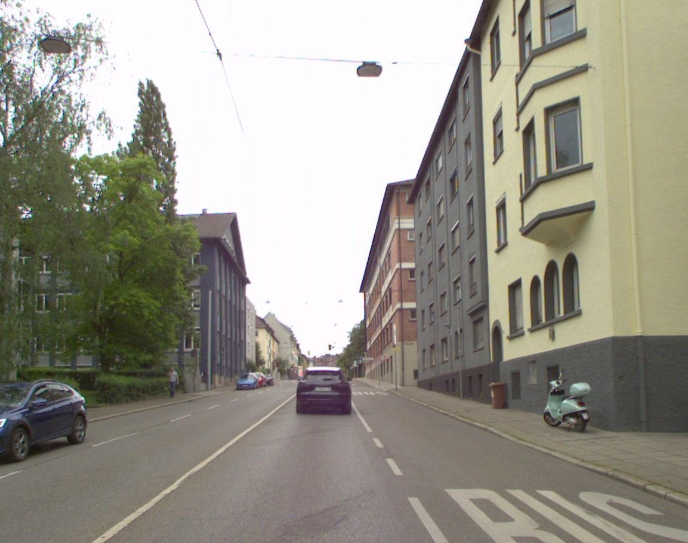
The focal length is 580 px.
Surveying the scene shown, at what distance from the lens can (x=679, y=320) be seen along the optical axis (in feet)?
43.5

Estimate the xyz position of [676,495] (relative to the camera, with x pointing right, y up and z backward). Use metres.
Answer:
(3.96, -2.62, -6.71)

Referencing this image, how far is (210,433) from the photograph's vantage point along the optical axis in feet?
45.2

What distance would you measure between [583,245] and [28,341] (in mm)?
17779

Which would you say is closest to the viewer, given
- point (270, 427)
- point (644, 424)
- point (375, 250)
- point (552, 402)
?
point (644, 424)

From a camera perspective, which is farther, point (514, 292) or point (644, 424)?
point (514, 292)

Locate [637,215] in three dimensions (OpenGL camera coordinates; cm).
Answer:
(664, 119, -1379)

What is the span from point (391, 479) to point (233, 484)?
2177mm

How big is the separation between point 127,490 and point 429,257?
31532mm

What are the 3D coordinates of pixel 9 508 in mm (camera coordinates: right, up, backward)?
(-3935, -2727, -6319)

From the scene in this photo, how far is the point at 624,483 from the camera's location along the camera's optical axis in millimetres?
7828

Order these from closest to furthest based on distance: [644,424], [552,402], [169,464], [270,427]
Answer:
1. [169,464]
2. [644,424]
3. [552,402]
4. [270,427]

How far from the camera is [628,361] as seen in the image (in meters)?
12.9

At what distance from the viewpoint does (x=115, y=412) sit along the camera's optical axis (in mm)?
22709

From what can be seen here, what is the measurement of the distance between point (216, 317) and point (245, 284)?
19179 millimetres

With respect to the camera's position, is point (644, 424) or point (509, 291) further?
point (509, 291)

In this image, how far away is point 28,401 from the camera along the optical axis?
10.7 metres

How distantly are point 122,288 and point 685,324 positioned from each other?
26.1 meters

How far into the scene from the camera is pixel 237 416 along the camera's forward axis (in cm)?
1916

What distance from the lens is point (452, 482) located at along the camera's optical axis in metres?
7.66

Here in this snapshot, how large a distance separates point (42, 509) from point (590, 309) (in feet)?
41.4

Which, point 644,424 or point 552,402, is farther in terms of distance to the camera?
point 552,402

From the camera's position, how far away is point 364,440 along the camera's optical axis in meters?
12.2
